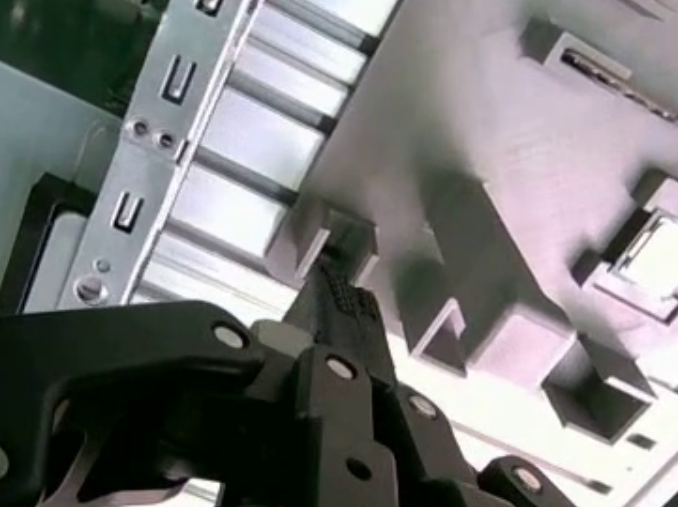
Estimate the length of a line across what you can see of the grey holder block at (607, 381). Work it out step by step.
Real size ≈ 4.8 cm
Edges: (573, 427), (627, 357)
Size in pixels = √((627 − 573)² + (427 − 357)²) = 88 px
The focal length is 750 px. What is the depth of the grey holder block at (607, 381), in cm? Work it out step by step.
Depth = focal length × real size / size in pixels = 750 × 4.8 / 88 = 40.9 cm
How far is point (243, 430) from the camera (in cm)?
11.4
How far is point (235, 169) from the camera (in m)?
0.365
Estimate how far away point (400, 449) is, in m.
0.118
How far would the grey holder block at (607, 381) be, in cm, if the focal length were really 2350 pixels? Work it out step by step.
Depth = focal length × real size / size in pixels = 2350 × 4.8 / 88 = 128.2 cm
